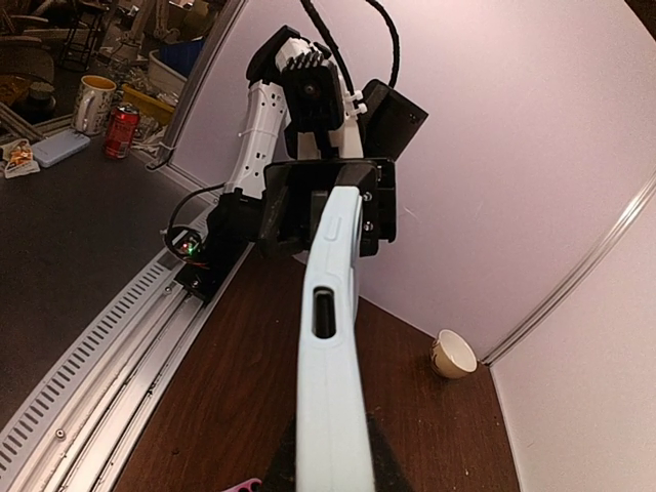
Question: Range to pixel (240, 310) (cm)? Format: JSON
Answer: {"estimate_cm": 55.1}

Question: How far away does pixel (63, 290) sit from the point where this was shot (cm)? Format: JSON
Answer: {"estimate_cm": 36.8}

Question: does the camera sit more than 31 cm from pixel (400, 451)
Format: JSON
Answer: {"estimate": true}

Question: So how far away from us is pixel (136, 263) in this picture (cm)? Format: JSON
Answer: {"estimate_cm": 48.6}

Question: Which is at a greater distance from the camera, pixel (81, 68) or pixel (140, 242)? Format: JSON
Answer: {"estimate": "pixel (81, 68)"}

